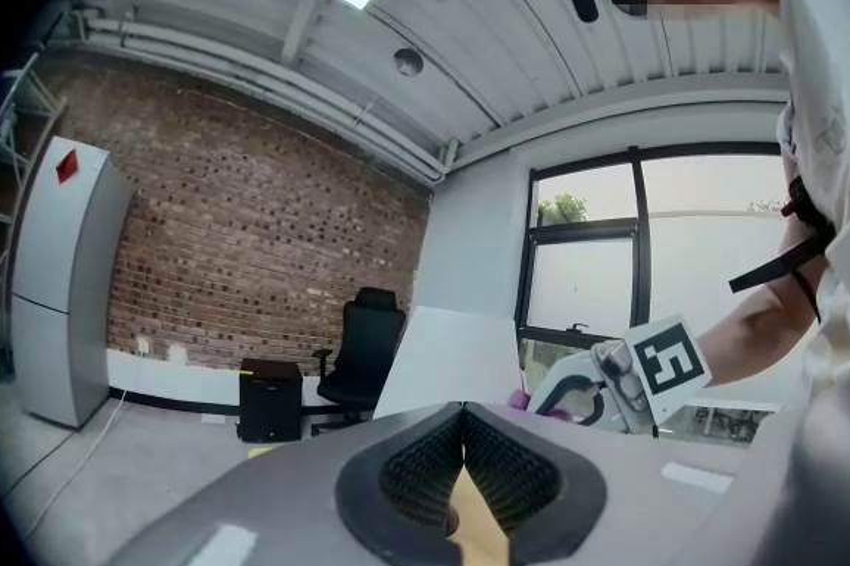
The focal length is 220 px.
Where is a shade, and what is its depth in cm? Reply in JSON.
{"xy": [437, 359], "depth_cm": 24.1}
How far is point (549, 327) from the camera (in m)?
1.640
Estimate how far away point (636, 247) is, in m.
1.288
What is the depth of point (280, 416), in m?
1.119
